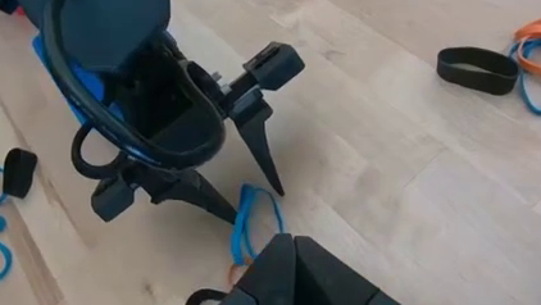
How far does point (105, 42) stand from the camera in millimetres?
197

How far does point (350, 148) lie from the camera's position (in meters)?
0.345

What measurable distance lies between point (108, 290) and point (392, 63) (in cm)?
32.1

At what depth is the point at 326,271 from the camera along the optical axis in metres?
0.081

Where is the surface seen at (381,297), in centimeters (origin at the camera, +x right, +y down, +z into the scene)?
(1.9, 2.5, 7.0)

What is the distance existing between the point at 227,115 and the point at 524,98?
22.1cm

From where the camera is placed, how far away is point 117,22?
0.197 m

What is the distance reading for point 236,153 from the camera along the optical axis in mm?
377

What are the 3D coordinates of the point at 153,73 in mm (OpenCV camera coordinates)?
(-72, -48, 256)

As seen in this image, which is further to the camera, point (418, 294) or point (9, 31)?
point (9, 31)

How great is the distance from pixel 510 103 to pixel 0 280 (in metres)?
0.493

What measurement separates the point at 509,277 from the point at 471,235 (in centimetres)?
3.5

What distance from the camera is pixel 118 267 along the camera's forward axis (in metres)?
0.369

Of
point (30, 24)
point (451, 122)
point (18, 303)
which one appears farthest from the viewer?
point (30, 24)

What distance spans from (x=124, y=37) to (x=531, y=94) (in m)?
0.289

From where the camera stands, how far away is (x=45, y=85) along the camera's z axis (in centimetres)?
49.3

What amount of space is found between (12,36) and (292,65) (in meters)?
0.455

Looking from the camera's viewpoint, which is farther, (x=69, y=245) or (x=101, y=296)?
(x=69, y=245)

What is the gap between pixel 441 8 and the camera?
1.214 feet

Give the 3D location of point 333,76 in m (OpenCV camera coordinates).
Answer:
(0.056, -0.067, 0.377)

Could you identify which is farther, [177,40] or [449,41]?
[177,40]

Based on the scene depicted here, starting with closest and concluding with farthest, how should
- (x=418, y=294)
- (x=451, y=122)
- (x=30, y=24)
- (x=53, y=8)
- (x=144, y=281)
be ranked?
(x=53, y=8) → (x=418, y=294) → (x=451, y=122) → (x=144, y=281) → (x=30, y=24)

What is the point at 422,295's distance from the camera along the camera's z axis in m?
0.287
